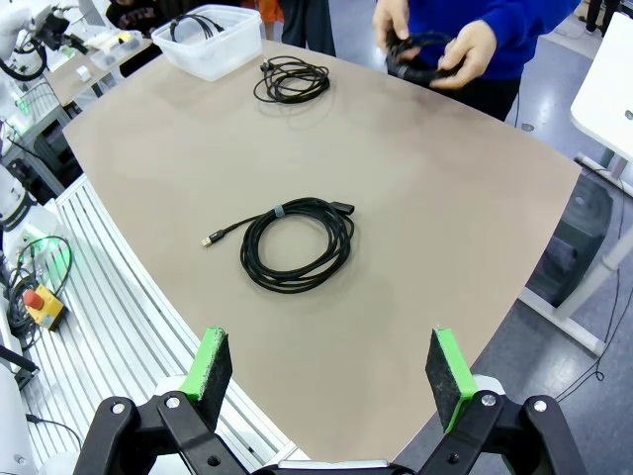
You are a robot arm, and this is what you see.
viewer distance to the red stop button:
60.9 centimetres
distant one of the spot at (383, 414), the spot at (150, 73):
The spot at (150, 73)
